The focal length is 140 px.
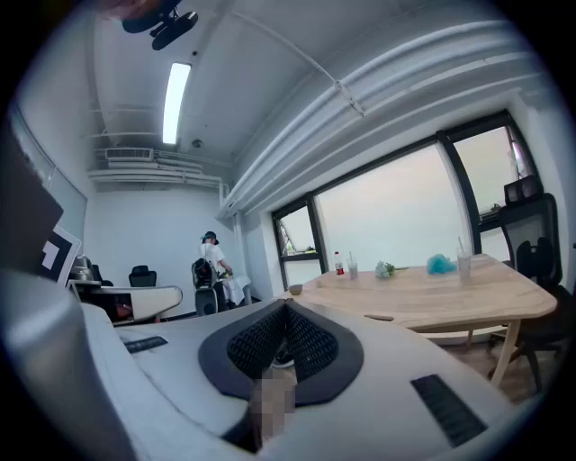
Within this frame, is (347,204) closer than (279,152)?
No

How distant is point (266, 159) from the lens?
127.8 centimetres

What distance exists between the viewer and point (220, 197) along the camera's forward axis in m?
2.535

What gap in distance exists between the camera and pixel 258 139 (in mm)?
2145

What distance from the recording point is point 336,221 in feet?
5.450

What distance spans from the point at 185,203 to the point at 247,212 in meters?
1.333

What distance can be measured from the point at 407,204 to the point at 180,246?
344.8 cm

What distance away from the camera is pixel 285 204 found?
2.228 m

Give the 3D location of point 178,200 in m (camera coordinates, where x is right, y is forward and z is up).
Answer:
(-2.261, 2.314, 0.598)

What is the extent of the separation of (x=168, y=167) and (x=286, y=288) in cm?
311.5

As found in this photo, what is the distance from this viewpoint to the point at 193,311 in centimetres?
203.0

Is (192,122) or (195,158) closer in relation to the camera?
(192,122)

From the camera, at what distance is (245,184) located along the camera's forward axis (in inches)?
66.54

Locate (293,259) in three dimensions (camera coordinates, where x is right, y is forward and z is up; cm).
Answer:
(8.7, 216.4, -49.4)

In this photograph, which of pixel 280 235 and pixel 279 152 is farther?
pixel 280 235

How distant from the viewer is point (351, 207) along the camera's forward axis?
149.4cm

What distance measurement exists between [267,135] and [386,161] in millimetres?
1775
